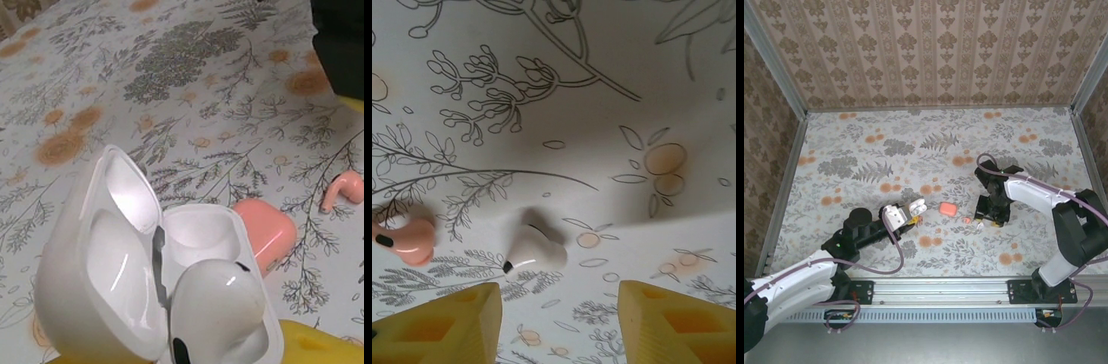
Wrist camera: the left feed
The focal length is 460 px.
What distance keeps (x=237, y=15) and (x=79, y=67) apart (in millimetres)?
183

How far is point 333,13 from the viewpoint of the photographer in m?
0.244

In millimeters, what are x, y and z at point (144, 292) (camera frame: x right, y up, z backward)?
(-6, -18, -74)

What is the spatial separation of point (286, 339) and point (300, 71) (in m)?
0.351

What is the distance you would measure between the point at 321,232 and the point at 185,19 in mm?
354

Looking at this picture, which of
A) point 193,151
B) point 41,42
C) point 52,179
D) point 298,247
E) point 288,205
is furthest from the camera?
point 41,42

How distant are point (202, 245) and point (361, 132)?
0.247 meters

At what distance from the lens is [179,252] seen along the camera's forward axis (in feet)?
0.332

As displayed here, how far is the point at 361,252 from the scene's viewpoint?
25.0cm

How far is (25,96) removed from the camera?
497mm

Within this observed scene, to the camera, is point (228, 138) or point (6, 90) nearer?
point (228, 138)

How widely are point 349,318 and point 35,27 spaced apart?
57.5 cm

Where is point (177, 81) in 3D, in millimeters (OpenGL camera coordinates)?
(-4, 95, -435)

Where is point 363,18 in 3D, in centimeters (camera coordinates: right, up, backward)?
(9.4, 8.5, -23.1)

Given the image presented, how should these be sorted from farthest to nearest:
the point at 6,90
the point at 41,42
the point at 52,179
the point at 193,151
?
1. the point at 41,42
2. the point at 6,90
3. the point at 52,179
4. the point at 193,151

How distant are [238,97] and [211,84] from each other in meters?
0.037

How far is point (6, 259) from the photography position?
32.3 centimetres

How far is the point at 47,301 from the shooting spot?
63mm

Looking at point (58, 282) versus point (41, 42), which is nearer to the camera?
point (58, 282)

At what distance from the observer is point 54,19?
25.33 inches

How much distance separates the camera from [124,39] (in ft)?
1.755

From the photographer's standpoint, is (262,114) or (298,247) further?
(262,114)

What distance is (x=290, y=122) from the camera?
0.348m
